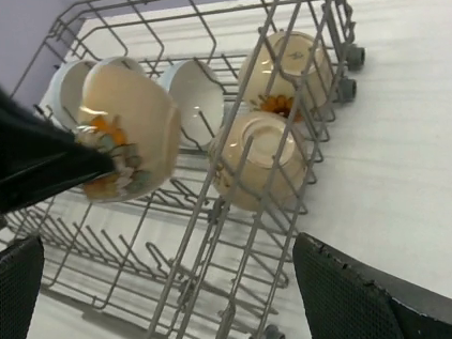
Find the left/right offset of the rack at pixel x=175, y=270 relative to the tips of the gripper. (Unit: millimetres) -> right: 3
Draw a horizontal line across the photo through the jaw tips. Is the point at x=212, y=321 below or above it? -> below
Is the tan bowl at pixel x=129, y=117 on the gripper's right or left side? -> left
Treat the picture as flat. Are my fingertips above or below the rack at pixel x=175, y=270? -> above
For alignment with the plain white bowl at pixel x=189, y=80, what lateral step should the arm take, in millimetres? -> right: 23
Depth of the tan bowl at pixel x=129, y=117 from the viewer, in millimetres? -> 300
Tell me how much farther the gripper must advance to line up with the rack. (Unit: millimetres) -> 60
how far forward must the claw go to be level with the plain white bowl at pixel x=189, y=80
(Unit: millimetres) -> 384
